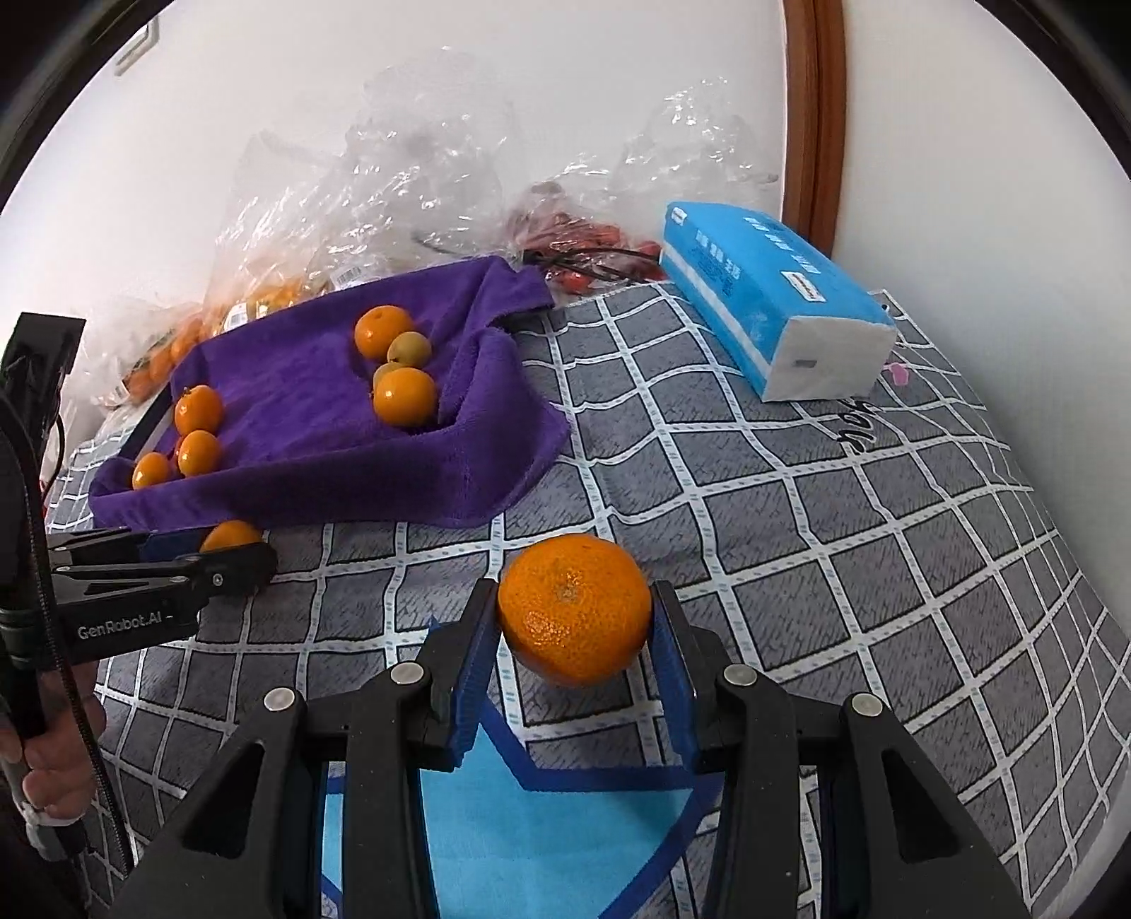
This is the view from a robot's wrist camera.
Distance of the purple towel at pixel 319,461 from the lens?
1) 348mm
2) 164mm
2)
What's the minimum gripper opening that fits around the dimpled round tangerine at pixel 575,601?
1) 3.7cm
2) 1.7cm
1)
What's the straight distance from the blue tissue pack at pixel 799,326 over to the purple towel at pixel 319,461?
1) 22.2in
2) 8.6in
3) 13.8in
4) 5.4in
2)
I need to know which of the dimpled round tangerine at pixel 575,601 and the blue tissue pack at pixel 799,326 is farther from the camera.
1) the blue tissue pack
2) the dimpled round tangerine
1)
